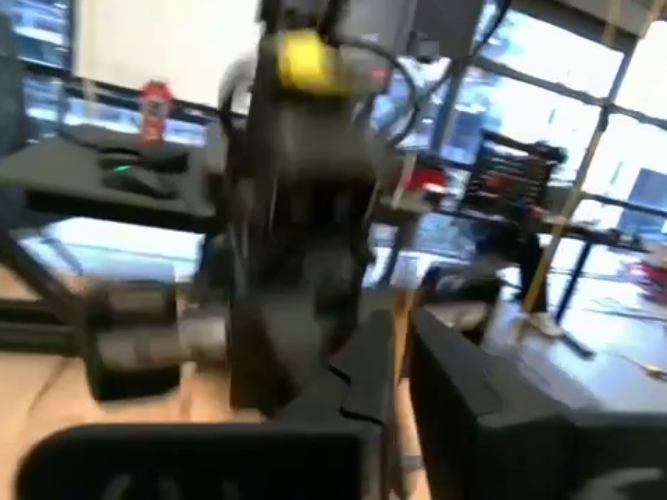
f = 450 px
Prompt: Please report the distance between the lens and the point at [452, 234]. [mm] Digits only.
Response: 3558

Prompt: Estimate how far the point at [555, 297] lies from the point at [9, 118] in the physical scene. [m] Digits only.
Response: 3.511

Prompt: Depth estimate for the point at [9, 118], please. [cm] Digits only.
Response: 244.0

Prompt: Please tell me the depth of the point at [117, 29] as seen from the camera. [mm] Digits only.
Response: 2538

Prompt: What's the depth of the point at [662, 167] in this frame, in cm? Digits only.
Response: 404.3

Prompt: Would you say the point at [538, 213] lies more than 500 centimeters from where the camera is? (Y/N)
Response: N.

